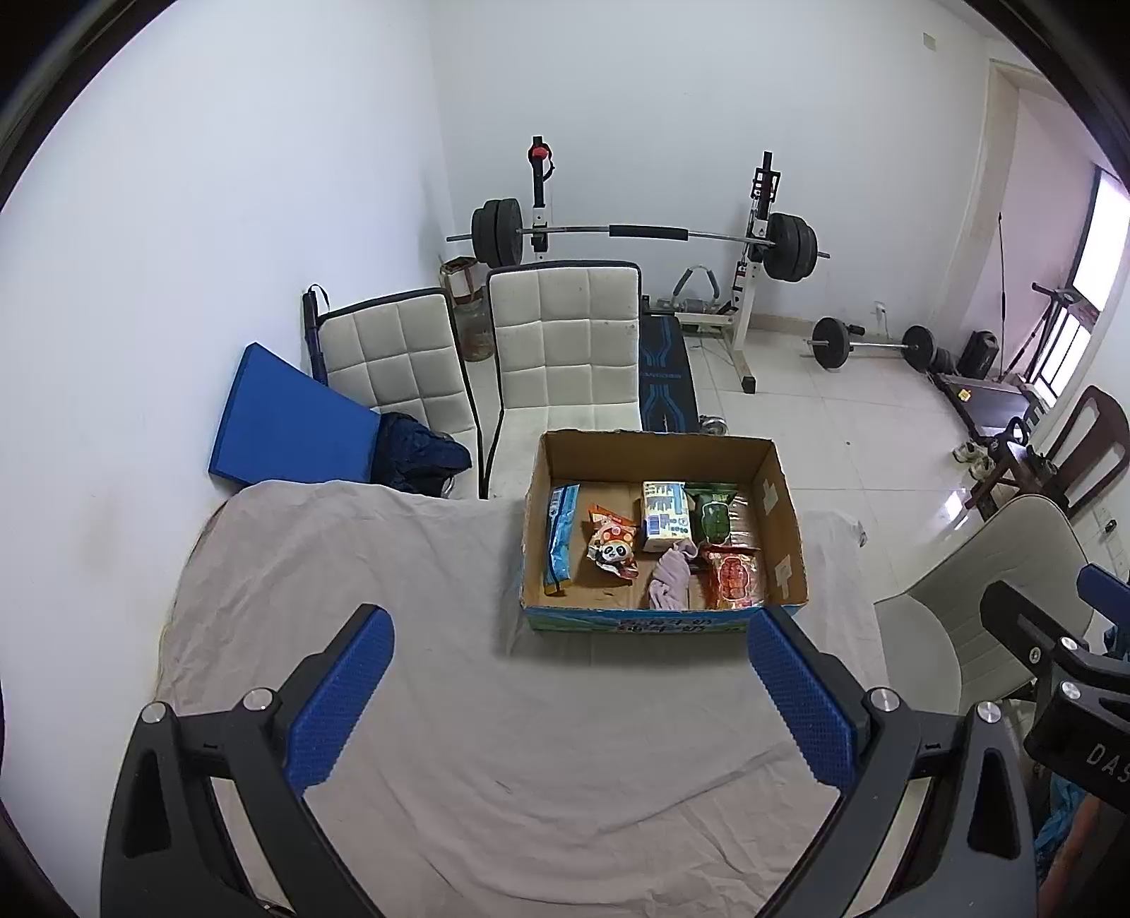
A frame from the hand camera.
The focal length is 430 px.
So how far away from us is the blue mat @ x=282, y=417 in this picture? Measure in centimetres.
approx. 77.2 centimetres
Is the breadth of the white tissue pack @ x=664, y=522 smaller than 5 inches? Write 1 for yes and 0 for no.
1
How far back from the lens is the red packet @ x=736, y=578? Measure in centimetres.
approx. 52.1 centimetres
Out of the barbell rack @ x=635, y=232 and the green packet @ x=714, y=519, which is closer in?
the green packet
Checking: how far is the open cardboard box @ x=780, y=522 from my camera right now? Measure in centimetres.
approx. 52.6 centimetres
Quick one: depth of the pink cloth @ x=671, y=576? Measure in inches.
approx. 20.7 inches
